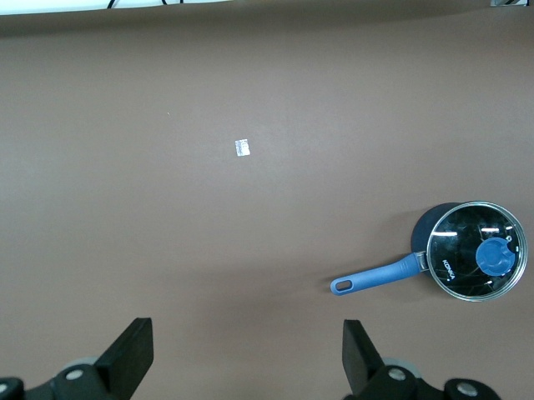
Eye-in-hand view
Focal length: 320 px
Give your best guess for how wide the lid knob is. Reply in plain English. 5.4 centimetres, roughly.
Determine whether the small white paper scrap @ (242, 145) or the lid knob is closer to the camera. Reply in plain English. the lid knob
Length of the straight line joining the small white paper scrap @ (242, 145) and the lid knob @ (496, 260)? Reply in plain English. Looks like 47.1 centimetres.
